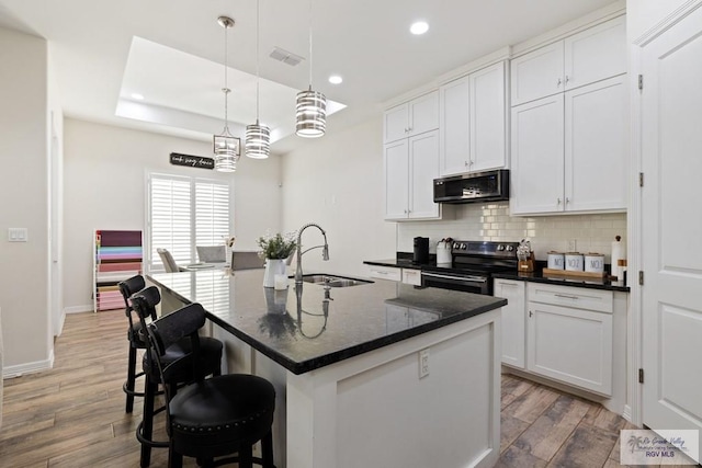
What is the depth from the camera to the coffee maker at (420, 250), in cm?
398.8
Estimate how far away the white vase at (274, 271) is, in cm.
215.8
